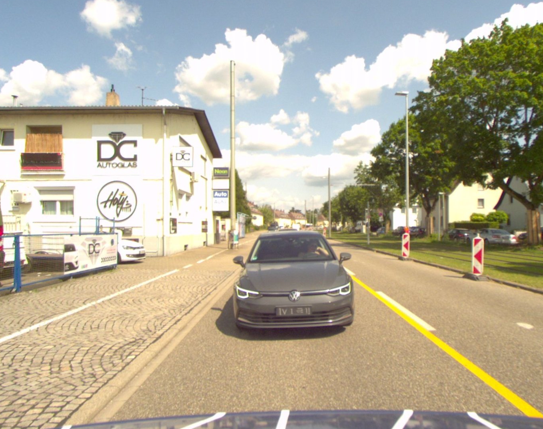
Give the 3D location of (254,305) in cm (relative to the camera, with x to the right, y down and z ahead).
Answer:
(-22, 123, 485)

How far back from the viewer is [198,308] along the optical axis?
744 cm

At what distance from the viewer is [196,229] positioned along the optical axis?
2341cm

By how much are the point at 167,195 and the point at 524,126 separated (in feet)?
82.7

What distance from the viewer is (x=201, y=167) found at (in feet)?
81.6

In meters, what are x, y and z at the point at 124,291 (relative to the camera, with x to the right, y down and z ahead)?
(-3.68, 1.94, 9.23)

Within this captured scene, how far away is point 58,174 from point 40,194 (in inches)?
58.3

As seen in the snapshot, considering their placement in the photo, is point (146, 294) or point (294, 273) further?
point (146, 294)

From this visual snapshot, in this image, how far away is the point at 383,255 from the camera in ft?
67.3

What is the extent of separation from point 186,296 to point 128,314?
6.12ft

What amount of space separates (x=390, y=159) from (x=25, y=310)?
119ft

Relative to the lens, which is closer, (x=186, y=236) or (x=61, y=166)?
(x=61, y=166)

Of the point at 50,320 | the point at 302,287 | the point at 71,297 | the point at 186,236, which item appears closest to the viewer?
the point at 302,287

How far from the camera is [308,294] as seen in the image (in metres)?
4.81

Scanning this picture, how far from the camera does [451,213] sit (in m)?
58.6

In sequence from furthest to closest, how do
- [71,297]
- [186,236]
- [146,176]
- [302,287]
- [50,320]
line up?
[186,236] > [146,176] > [71,297] > [50,320] > [302,287]

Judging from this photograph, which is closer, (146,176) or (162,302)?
(162,302)

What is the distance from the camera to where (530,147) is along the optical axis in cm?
2207

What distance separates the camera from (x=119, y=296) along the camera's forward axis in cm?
857

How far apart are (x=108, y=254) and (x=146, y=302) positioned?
5.06 m

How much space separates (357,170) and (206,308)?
51.9 metres

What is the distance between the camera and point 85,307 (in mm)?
7450

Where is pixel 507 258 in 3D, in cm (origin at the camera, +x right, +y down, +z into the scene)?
(1157, 220, 1728)
